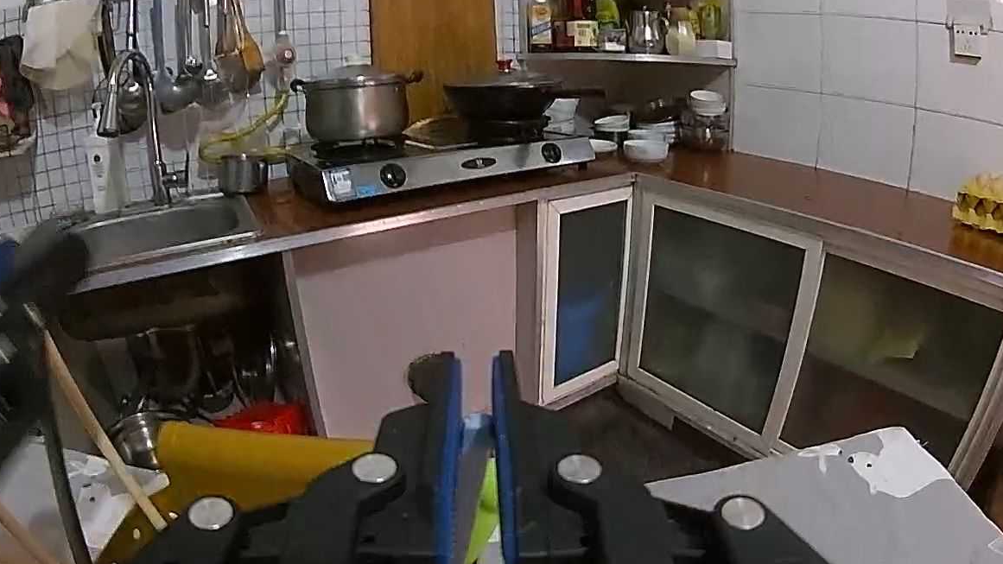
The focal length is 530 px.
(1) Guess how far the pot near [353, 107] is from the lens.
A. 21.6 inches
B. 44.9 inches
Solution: B
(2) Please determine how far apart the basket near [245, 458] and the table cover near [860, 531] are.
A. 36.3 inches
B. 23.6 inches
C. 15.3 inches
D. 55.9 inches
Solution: C
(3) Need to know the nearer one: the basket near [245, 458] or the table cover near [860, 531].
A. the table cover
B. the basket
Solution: B
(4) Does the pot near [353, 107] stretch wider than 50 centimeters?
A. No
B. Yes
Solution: A
